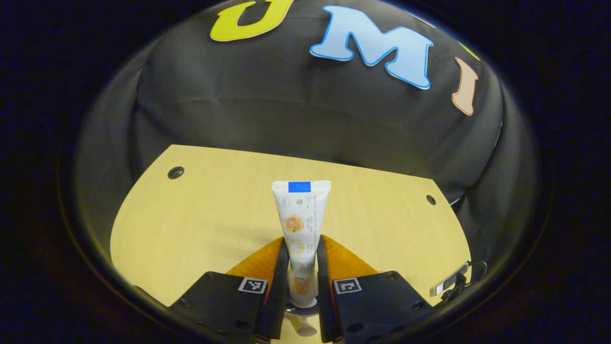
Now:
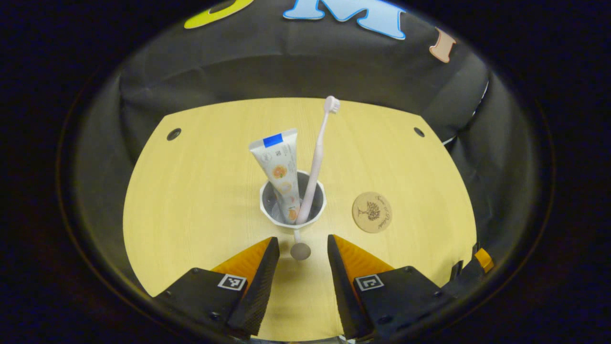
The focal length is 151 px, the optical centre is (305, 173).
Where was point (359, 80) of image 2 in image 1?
[379, 144]
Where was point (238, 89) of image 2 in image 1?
[251, 136]
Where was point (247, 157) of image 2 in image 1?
[244, 230]
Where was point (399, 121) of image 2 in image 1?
[412, 190]
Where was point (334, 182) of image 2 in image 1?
hidden
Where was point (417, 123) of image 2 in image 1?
[430, 190]
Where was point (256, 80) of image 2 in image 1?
[271, 131]
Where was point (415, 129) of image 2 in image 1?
[427, 196]
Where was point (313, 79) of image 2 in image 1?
[331, 139]
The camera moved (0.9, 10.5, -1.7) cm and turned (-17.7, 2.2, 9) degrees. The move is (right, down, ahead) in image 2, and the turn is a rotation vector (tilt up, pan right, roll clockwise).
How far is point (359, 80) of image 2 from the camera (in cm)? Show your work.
Same point in image 1: (379, 144)
Lens distortion: too large to triangulate
Depth ≈ 47.1 cm
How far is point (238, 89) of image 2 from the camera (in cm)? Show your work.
Same point in image 1: (251, 136)
Lens distortion: too large to triangulate
Depth ≈ 47.4 cm
